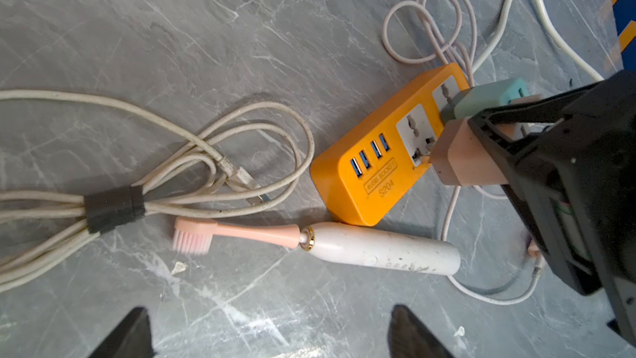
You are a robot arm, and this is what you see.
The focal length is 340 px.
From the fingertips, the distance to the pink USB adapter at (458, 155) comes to 179 millimetres.
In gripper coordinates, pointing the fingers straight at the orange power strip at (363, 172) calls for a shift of 60 millimetres to the right and 33 millimetres down.
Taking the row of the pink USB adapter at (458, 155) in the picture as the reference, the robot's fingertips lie below it.
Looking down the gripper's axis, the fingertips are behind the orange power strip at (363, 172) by 124 millimetres.
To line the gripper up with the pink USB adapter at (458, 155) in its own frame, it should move 123 millimetres to the right and 23 millimetres down.
